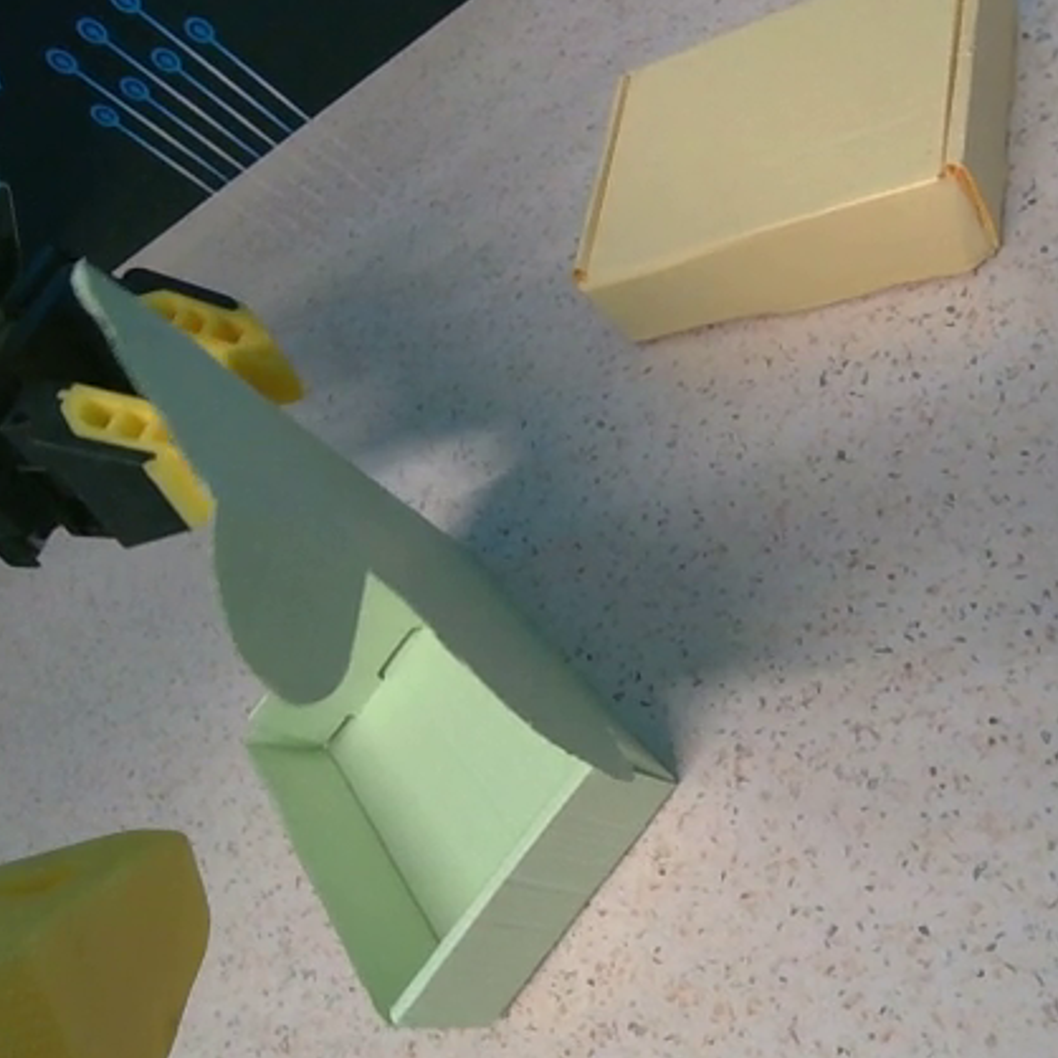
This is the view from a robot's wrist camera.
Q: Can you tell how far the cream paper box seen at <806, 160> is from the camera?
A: ~32.4 centimeters
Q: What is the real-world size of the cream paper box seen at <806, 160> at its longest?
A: ~16.4 centimeters
